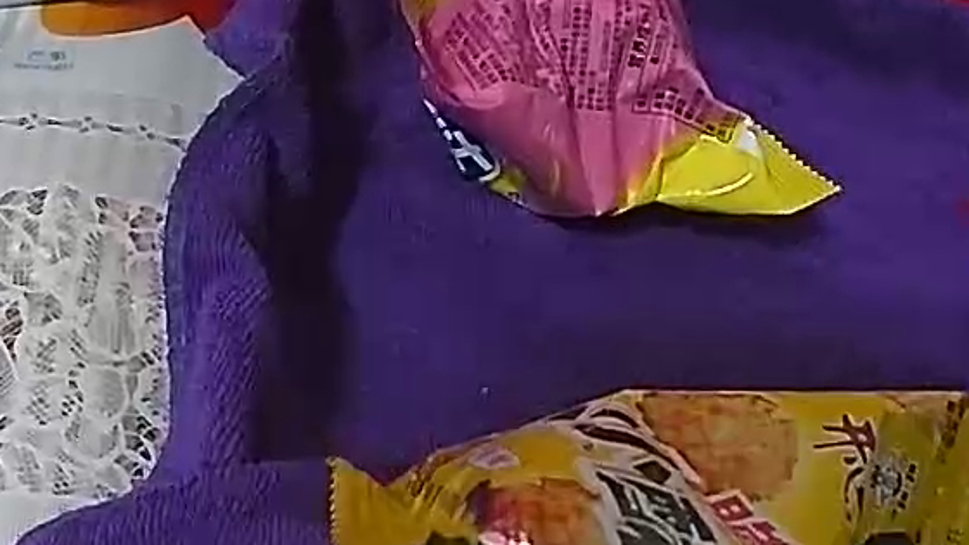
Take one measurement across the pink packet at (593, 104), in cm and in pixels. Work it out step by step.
Actual size ≈ 6.0 cm
Edge pixels: (489, 188), (688, 30)
Size in the image = √((688 − 489)² + (188 − 30)²) = 254 px
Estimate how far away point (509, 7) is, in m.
0.215
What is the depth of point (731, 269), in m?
0.266
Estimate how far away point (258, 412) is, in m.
0.165
